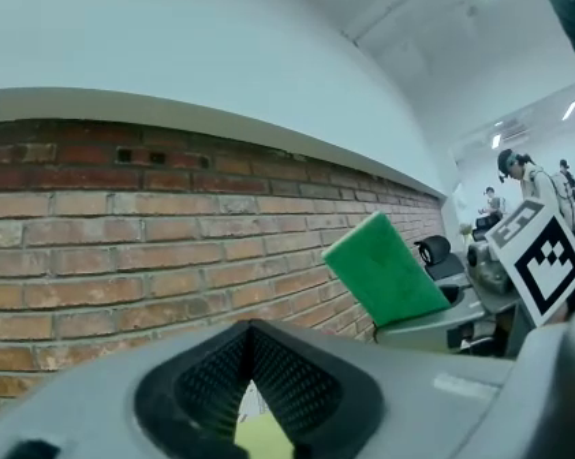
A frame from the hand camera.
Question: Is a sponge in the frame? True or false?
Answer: True.

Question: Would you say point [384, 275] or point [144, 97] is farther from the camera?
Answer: Ranking point [384, 275] and point [144, 97] by depth, the farther comes out as point [144, 97].

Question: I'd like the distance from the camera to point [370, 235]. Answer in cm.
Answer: Point [370, 235] is at a depth of 18.7cm.

